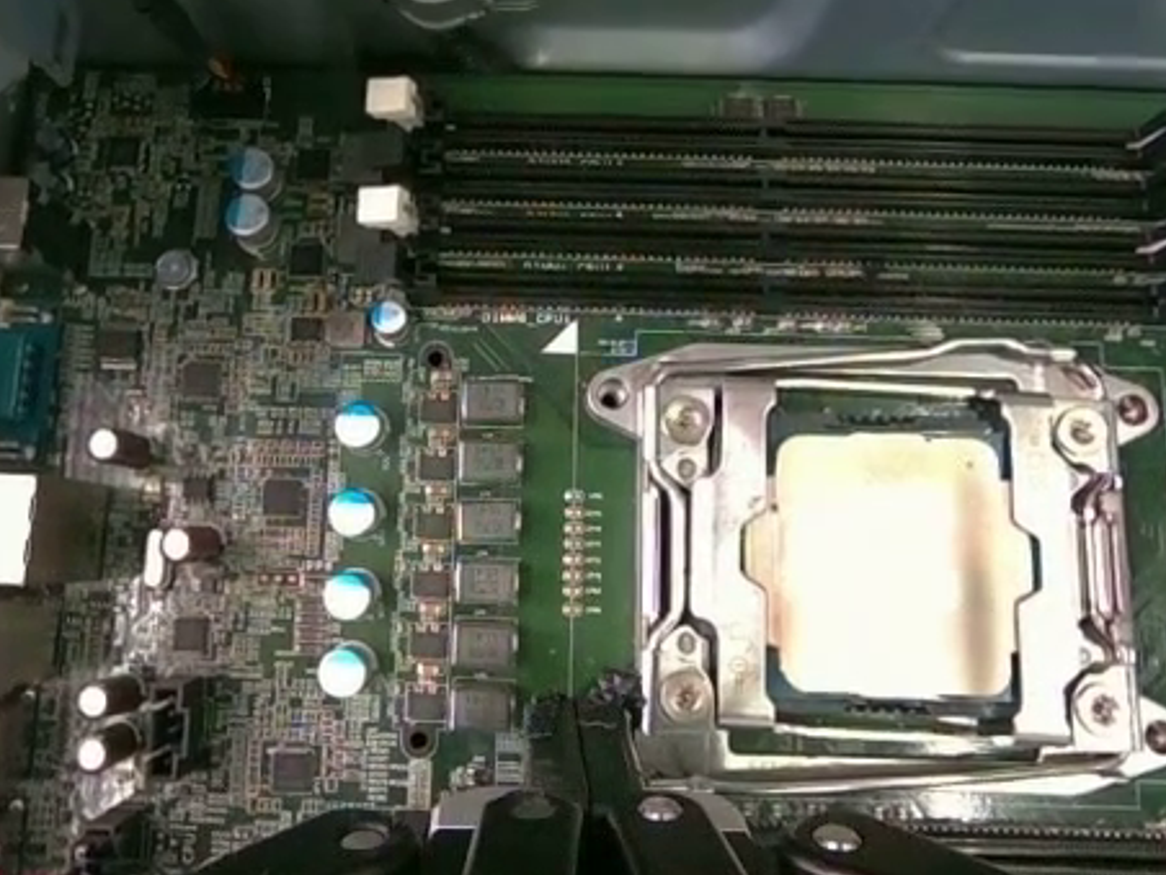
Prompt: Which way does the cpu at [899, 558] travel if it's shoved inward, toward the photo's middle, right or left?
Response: left

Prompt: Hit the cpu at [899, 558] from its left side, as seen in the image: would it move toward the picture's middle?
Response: no

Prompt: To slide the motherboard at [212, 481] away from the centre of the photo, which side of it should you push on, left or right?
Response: right

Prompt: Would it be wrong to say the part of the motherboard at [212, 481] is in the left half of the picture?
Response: no

